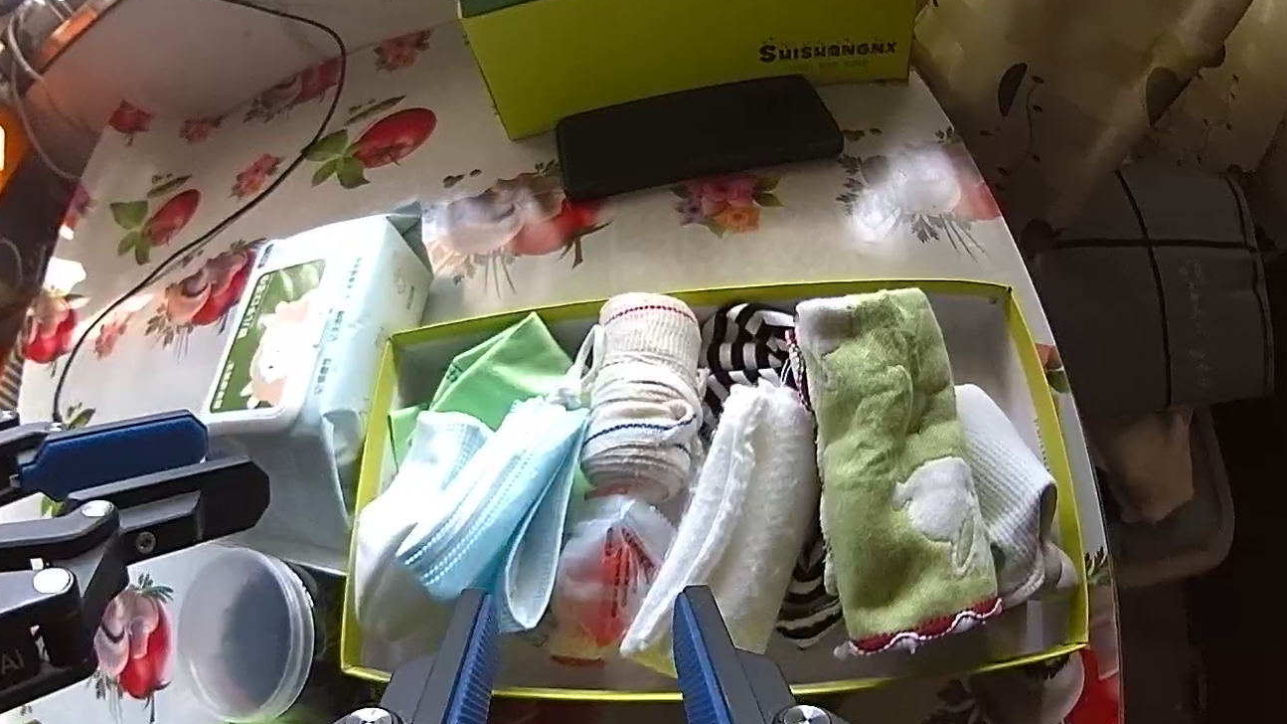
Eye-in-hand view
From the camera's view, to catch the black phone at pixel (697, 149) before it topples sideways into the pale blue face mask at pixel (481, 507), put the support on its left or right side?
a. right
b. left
b
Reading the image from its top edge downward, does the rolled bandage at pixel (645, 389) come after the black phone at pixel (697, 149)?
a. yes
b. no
a
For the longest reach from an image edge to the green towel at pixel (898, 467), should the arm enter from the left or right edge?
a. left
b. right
a
